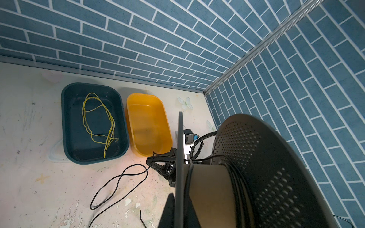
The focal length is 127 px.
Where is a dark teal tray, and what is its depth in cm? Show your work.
Pixel: (73, 122)
Edge pixels: (90, 83), (98, 162)
Apparent span = sqrt((98 - 90)^2 + (162 - 83)^2) = 79 px
True span: about 24.4 cm
Depth = focal length * true span / apparent span = 127 * 24.4 / 79 = 39.2 cm
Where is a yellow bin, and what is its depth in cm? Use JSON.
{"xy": [148, 122], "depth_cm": 56.9}
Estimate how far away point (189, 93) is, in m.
0.831
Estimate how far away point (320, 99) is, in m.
0.536
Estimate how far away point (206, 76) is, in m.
0.823
